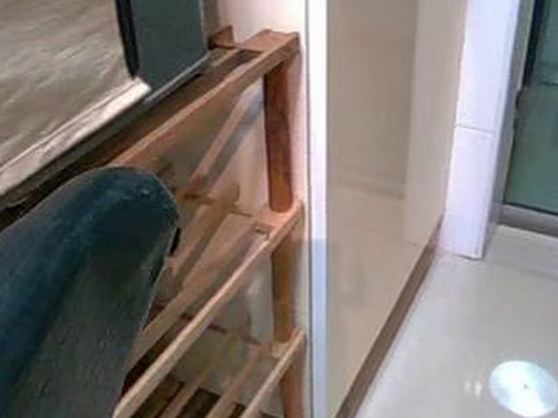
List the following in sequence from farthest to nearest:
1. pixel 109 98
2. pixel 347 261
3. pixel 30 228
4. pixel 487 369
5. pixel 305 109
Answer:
pixel 487 369 → pixel 347 261 → pixel 305 109 → pixel 109 98 → pixel 30 228

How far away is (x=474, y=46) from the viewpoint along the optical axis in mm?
1092

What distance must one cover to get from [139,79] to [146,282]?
1.216ft

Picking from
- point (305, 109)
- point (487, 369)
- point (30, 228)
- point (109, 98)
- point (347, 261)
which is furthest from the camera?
point (487, 369)

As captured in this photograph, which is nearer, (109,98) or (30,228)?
(30,228)

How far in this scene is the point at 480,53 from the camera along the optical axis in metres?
1.10

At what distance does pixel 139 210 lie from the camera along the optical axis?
0.293 feet

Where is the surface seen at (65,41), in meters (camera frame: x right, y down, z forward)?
(-0.114, -0.091, 0.382)

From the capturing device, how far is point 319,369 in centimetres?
85.5

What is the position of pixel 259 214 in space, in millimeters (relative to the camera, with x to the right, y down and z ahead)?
(-18, 4, 707)

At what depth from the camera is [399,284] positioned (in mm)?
1084

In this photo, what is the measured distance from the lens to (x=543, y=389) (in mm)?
1049

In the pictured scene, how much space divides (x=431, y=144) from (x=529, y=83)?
0.31 meters

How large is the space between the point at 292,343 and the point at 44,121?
19.06 inches

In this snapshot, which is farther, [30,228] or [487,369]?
[487,369]

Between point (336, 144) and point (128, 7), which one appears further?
point (336, 144)

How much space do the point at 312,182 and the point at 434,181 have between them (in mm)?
480

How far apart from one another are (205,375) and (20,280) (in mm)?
680

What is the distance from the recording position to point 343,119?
70.0 cm

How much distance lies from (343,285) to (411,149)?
235 mm

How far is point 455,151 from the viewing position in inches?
47.55

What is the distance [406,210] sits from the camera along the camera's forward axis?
3.306 ft

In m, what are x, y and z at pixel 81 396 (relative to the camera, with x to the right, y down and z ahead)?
(-0.021, 0.020, 0.079)
